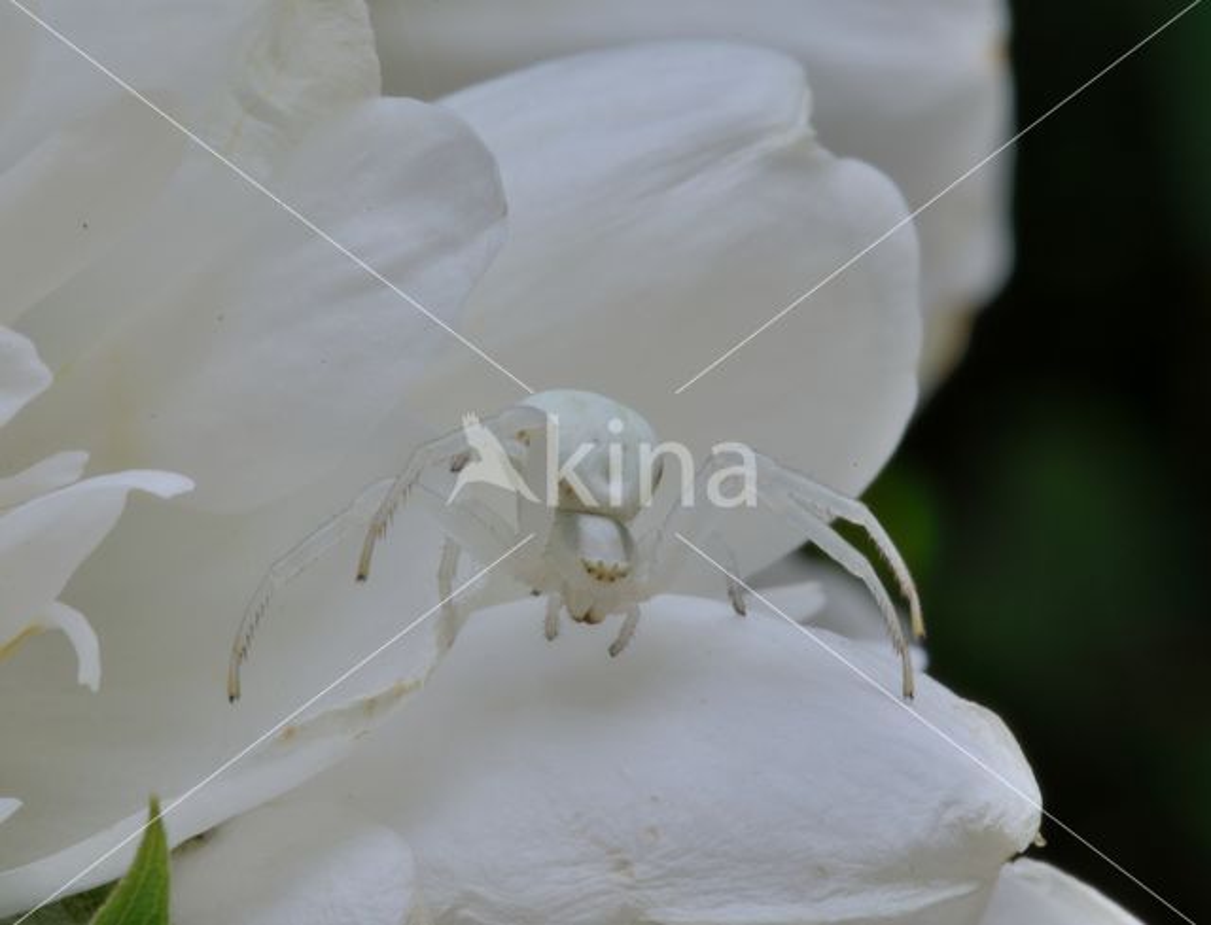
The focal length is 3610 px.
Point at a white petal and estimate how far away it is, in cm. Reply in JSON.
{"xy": [691, 256], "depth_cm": 13.6}
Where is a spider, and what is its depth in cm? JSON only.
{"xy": [579, 521], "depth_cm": 14.2}
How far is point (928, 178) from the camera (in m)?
0.162
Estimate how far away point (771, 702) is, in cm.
12.6
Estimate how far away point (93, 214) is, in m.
0.124
